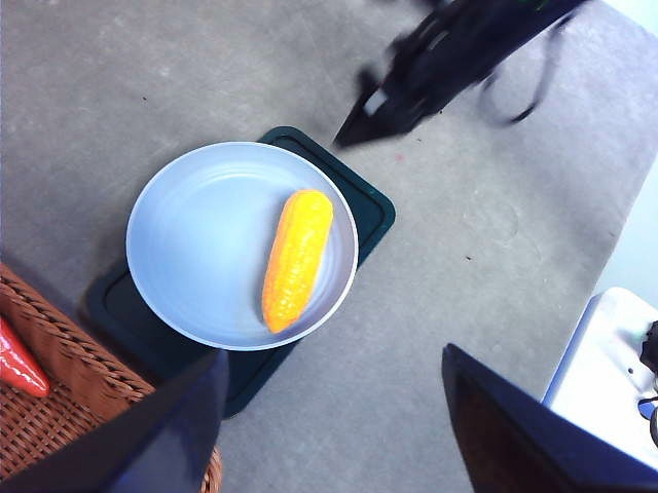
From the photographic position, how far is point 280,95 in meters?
0.54

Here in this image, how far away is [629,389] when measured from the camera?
46.5 cm

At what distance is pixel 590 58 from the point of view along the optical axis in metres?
0.67

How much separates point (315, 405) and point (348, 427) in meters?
0.03

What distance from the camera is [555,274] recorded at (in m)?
0.51

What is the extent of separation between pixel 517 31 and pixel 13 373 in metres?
0.44

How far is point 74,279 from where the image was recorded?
408 millimetres

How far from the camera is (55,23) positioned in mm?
514

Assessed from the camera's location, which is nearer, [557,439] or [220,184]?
[557,439]

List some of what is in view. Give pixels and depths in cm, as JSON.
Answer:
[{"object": "light-blue plate", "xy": [196, 236], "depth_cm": 44.2}, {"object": "flat black tray", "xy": [365, 196], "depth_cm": 49.7}, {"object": "wicker basket", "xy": [51, 412], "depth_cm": 35.4}, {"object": "orange-yellow corn", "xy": [296, 258], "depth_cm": 41.4}]

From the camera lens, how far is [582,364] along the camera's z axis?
1.536 ft

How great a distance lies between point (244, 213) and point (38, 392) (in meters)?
0.22

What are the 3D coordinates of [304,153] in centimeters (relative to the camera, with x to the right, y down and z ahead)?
(-3.5, -10.2, 50.6)

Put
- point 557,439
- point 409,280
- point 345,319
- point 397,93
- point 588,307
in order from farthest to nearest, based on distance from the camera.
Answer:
point 588,307 → point 409,280 → point 345,319 → point 397,93 → point 557,439

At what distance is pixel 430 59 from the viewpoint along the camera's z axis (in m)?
0.37

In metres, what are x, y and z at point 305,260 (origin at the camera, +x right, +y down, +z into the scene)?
(-0.028, 0.012, 0.417)

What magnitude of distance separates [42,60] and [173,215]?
0.23 m

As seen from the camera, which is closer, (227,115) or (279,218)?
(279,218)
